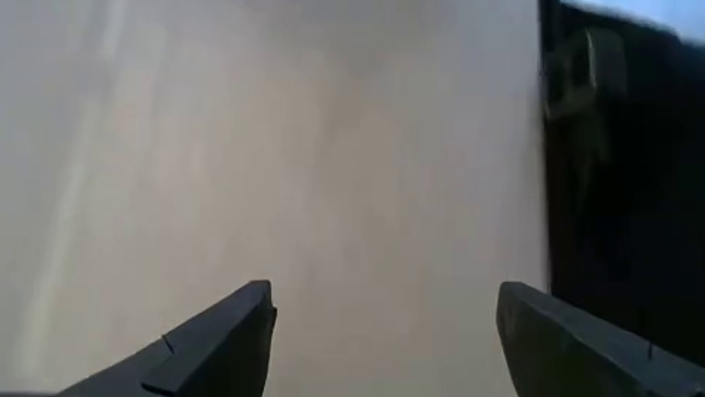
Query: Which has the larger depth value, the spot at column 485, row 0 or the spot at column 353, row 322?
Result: spot at column 485, row 0
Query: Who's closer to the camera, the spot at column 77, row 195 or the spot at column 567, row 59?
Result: spot at column 77, row 195
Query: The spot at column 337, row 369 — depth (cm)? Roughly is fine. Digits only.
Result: 26
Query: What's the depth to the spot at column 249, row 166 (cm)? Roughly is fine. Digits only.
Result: 29
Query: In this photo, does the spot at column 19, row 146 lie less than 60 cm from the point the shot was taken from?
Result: Yes.
